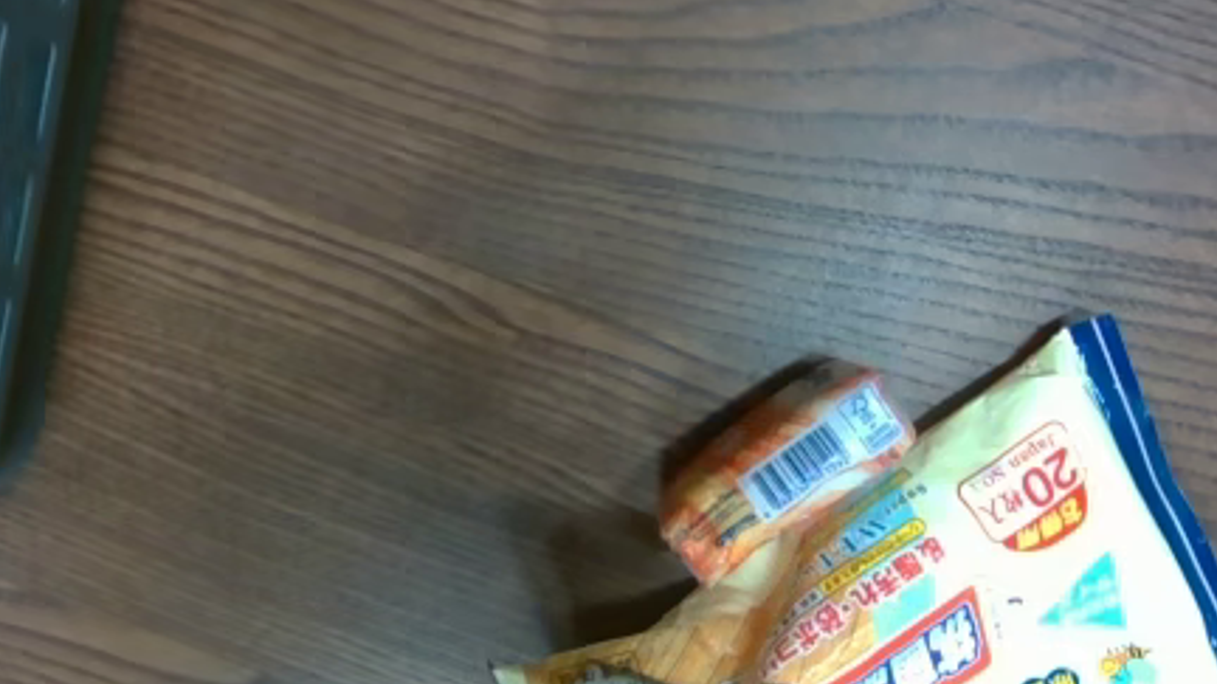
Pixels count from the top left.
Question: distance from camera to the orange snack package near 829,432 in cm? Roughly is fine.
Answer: 25

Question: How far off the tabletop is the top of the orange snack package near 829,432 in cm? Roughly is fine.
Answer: 6

